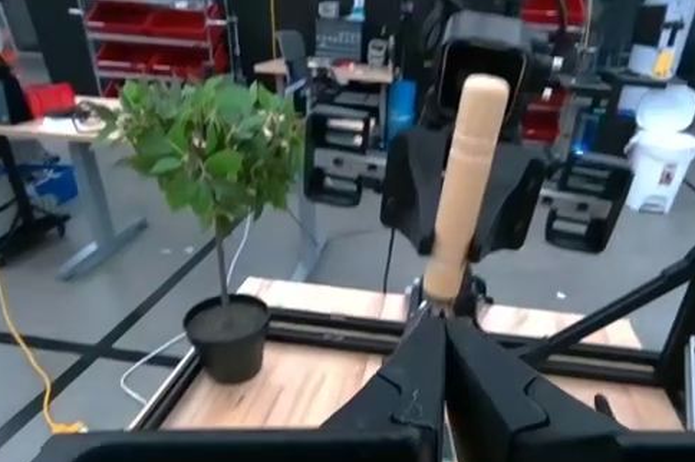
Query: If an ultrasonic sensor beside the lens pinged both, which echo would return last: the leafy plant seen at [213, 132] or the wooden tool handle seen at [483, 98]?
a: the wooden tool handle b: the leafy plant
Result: b
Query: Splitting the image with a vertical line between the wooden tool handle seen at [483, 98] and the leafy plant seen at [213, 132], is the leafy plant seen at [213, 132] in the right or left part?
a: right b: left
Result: b
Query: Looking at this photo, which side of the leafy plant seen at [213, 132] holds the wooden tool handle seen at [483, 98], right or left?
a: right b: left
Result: a
